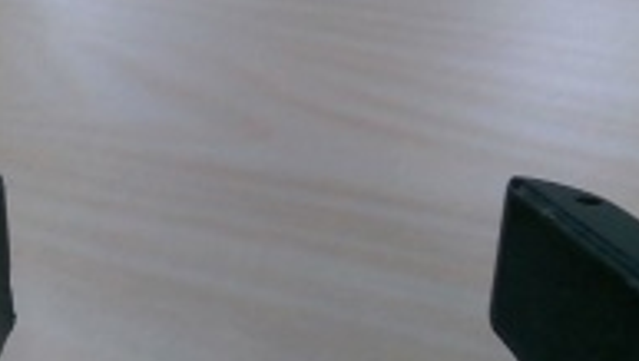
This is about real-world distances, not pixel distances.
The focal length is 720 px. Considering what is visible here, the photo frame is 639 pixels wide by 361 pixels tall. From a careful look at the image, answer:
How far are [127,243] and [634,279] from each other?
0.115 m

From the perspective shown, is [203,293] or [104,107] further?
[104,107]

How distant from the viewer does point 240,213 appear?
0.173 metres

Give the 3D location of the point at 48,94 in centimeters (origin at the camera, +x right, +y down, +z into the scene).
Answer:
(-7.8, -2.5, 19.7)

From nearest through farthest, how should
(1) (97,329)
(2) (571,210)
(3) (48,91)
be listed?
(2) (571,210) → (1) (97,329) → (3) (48,91)

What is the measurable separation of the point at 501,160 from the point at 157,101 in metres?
0.092

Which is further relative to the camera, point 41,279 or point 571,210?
point 41,279

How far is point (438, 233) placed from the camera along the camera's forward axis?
17.3 centimetres

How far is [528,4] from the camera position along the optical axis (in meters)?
0.235

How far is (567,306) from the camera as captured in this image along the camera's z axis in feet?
0.288

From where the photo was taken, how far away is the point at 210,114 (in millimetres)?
195

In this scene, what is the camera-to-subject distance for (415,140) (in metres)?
0.193

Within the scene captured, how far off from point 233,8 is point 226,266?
10.0cm

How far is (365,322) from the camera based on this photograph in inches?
6.12

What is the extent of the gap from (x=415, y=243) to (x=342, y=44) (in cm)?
7.4

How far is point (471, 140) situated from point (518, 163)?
0.50 inches

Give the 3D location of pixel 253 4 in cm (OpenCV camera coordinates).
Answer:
(-2.2, -5.6, 23.1)

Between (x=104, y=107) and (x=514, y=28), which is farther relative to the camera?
(x=514, y=28)

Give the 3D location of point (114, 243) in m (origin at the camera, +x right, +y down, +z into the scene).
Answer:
(-0.048, 0.015, 0.164)

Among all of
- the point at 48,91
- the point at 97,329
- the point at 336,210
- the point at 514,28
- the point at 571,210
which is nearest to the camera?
the point at 571,210

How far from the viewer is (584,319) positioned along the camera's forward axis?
8.5 cm

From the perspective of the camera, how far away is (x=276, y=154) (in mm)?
187

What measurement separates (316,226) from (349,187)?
15mm
